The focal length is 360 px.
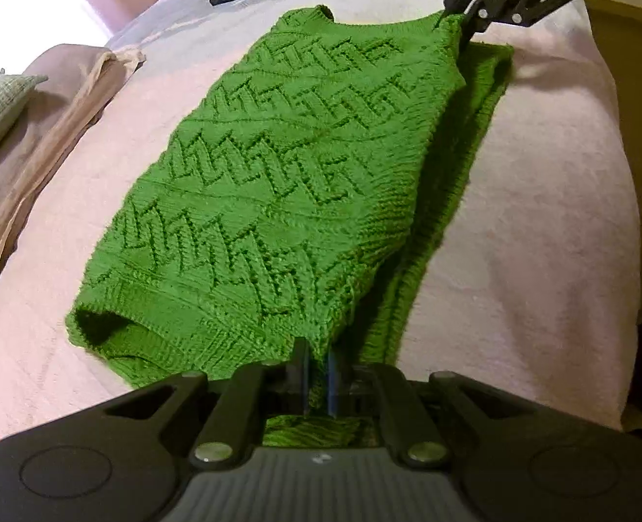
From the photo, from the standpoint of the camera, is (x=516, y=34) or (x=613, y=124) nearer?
(x=613, y=124)

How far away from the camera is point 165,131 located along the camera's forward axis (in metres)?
0.366

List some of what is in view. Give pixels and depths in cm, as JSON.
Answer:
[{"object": "pink bed", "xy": [526, 243], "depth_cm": 15.8}]

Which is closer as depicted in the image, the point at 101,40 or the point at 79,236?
the point at 79,236

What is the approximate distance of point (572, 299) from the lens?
0.445 ft

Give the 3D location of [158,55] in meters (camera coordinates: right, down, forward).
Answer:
(-0.330, -0.415, 0.586)

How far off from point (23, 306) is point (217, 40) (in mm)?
478

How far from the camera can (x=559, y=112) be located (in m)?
0.184

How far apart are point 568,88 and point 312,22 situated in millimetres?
221

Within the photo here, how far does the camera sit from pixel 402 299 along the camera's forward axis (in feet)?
0.544

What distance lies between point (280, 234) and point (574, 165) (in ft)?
0.567

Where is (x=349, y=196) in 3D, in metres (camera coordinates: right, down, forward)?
(0.015, -0.033, 0.185)

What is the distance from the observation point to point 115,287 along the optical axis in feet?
0.651

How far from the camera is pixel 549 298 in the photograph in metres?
0.141

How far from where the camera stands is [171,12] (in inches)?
31.82

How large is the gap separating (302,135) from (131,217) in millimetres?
129

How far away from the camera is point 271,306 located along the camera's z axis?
170mm

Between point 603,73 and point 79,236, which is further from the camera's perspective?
point 79,236
